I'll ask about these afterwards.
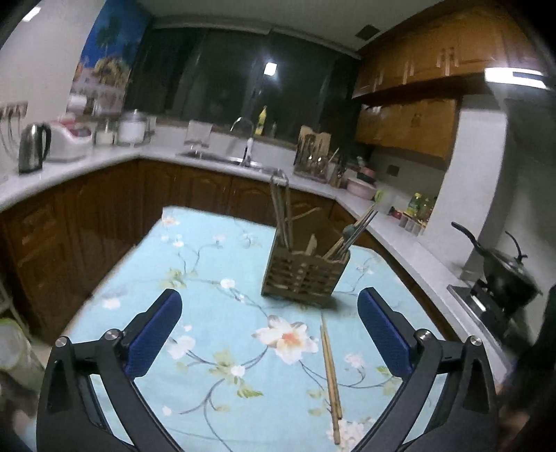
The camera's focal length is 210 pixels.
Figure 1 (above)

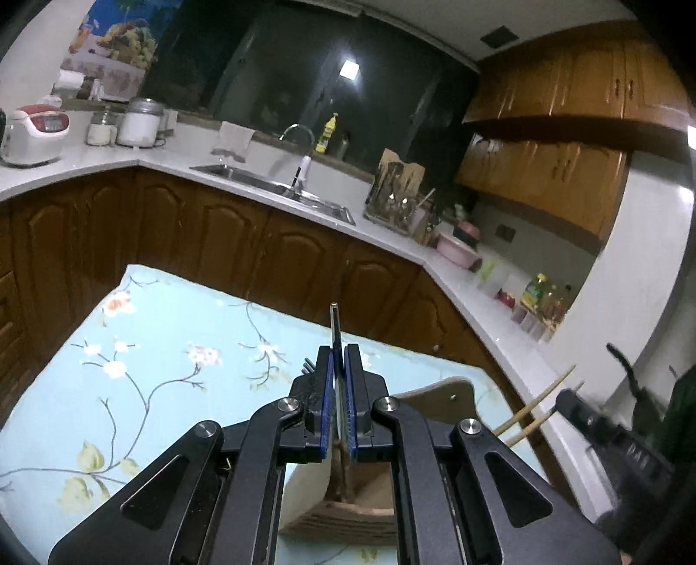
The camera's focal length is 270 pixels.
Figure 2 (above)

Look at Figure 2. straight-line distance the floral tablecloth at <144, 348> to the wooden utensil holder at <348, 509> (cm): 29.2
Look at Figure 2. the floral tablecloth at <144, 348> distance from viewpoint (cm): 26.5
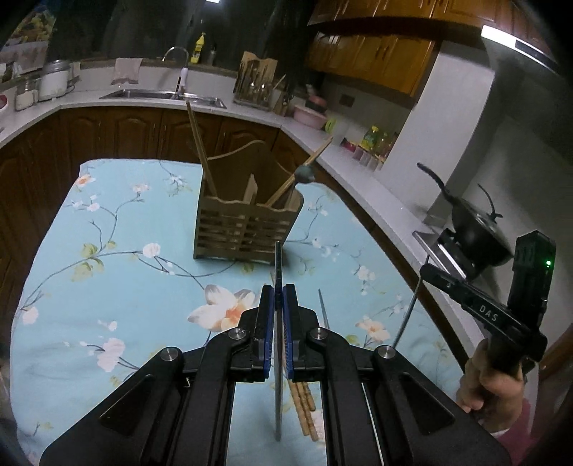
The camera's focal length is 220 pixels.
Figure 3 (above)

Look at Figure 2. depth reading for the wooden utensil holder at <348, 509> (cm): 11.4
